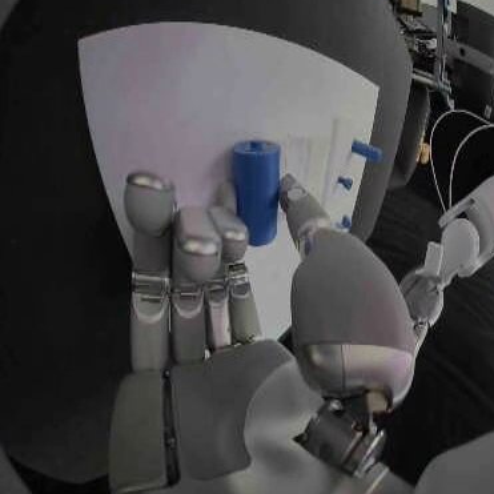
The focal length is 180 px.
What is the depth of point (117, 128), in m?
0.07
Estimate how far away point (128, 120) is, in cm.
7.0
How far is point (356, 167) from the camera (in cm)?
27.0
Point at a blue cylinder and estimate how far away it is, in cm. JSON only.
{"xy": [256, 164], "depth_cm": 10.3}
